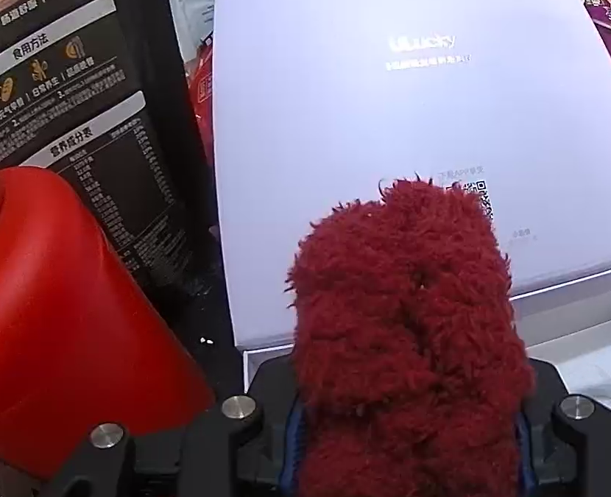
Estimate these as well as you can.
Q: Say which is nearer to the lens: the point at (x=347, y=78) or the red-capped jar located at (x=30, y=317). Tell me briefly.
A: Closer: the red-capped jar located at (x=30, y=317)
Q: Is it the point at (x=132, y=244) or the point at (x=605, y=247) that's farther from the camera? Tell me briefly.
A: The point at (x=132, y=244) is farther.
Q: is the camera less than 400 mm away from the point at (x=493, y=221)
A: Yes
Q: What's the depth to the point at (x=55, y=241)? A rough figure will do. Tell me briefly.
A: That's 123 mm.
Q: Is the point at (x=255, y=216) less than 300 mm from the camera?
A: Yes
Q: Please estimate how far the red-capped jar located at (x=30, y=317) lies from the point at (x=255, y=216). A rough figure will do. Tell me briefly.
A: That's roughly 111 mm.
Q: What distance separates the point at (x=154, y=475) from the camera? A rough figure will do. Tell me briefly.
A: Approximately 73 mm.
